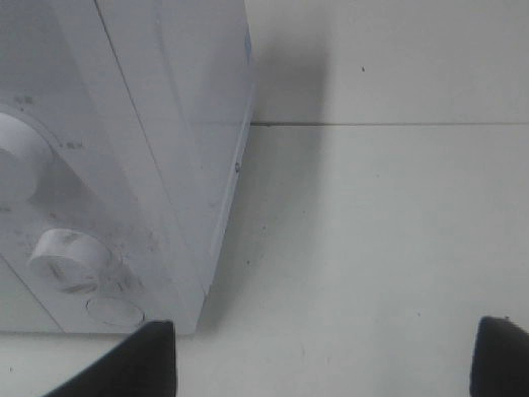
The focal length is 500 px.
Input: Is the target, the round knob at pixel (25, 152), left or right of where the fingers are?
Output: left
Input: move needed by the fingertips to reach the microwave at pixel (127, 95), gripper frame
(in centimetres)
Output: 8.9 left, 4.3 up, 14.4 forward
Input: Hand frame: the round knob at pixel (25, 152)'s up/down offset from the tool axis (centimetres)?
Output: 2.4 up
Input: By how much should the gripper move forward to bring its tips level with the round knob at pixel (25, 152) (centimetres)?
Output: 11.2
